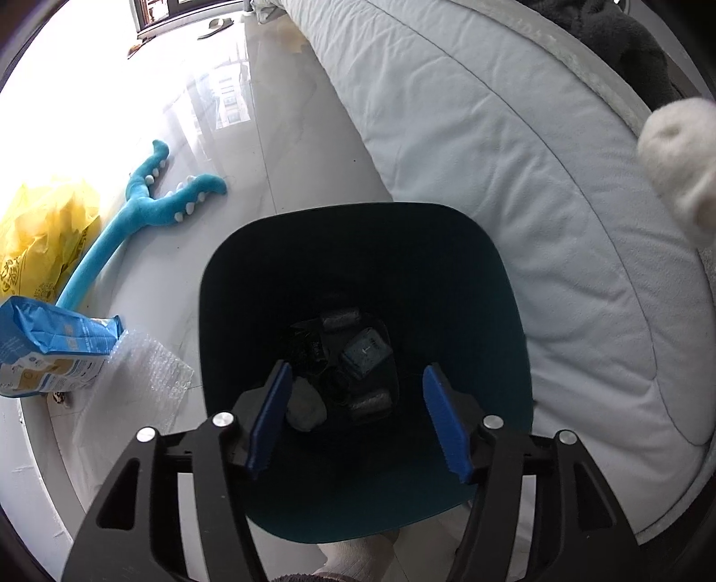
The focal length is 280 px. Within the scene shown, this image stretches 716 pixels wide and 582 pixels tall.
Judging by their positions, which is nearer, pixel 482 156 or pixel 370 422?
pixel 482 156

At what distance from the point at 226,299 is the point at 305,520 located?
166 millimetres

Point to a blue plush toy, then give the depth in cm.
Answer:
[148, 211], 40.1 cm

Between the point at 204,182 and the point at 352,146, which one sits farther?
the point at 352,146

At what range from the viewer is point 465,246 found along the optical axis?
209 mm

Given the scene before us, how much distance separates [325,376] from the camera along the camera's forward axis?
400 mm

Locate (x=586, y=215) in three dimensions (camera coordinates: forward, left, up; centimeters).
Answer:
(11.2, -13.3, 4.7)

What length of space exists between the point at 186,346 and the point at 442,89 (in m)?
0.489

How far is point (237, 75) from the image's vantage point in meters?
0.602

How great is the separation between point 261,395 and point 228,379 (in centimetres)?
9.7

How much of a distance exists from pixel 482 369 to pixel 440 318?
80 mm

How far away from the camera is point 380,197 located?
1.726 ft

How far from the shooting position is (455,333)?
0.272 metres

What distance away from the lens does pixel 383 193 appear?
530 millimetres

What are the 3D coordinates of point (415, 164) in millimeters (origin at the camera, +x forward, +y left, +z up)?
(241, -58, 129)

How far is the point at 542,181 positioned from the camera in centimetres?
13.1

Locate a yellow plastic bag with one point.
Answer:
(43, 233)

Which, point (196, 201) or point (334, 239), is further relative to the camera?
point (196, 201)

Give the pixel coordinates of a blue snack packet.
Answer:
(49, 352)

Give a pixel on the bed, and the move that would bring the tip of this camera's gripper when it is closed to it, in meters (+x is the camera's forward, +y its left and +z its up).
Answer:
(492, 134), offset (0.020, -0.095, 0.147)

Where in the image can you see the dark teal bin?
(501, 287)

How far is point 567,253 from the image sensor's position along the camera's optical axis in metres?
0.129
